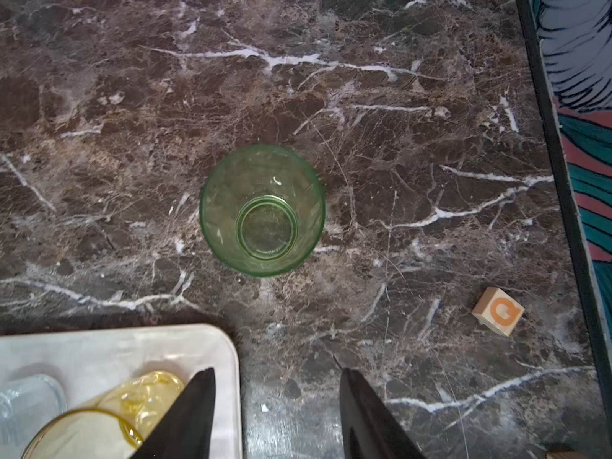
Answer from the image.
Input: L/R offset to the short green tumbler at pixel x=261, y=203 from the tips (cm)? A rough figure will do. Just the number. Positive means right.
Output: -1
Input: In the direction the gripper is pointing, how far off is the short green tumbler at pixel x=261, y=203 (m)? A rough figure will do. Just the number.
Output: 0.19
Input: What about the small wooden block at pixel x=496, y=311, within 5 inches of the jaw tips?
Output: no
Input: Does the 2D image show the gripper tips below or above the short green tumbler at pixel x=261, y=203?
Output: below
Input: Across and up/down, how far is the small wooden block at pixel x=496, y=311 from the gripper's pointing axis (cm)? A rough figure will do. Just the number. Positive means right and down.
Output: (21, 8)
